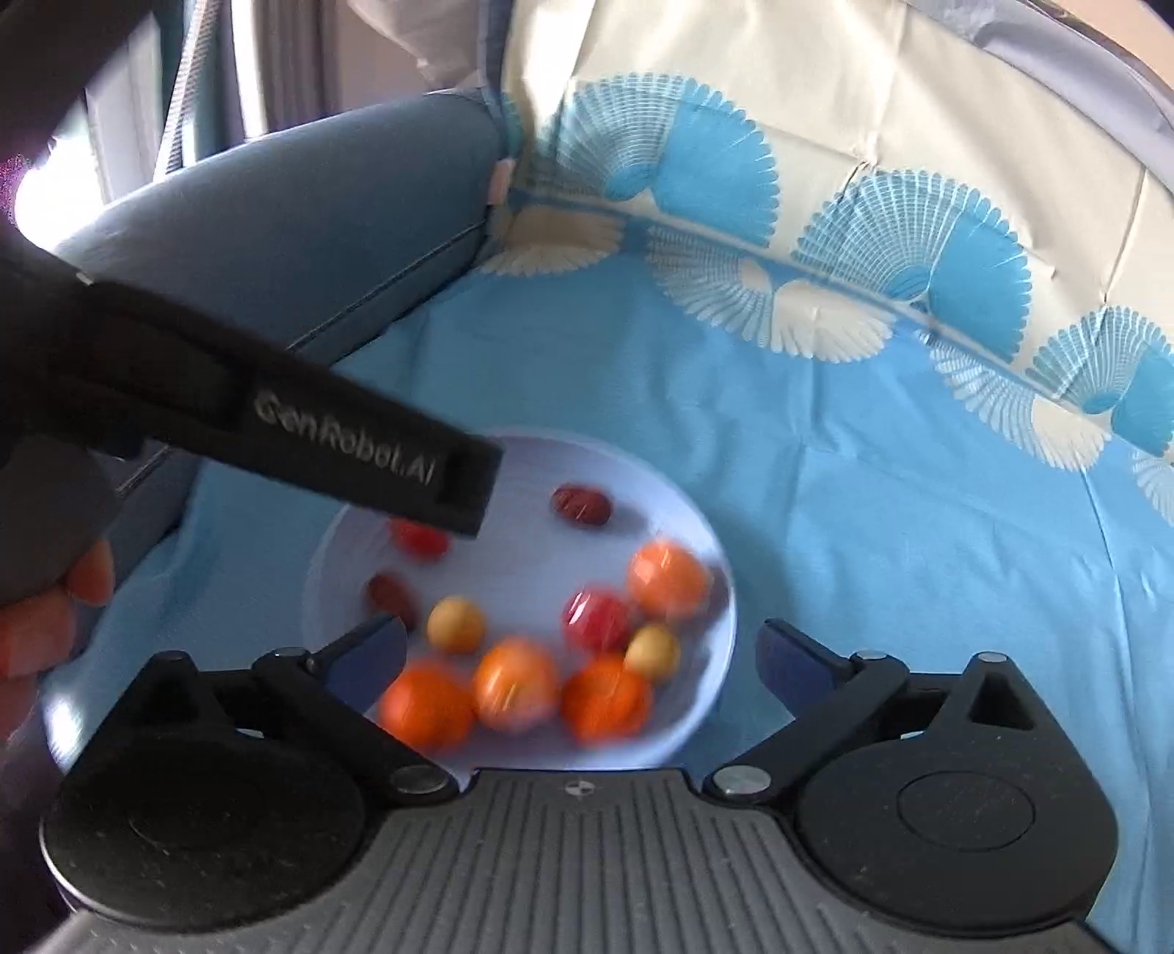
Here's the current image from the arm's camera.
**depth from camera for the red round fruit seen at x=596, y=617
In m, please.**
0.237 m

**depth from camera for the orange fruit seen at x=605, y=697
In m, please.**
0.209 m

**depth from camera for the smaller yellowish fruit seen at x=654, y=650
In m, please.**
0.230 m

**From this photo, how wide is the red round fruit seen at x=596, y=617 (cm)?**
3.1 cm

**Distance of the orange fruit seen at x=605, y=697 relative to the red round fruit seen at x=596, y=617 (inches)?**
1.5 in

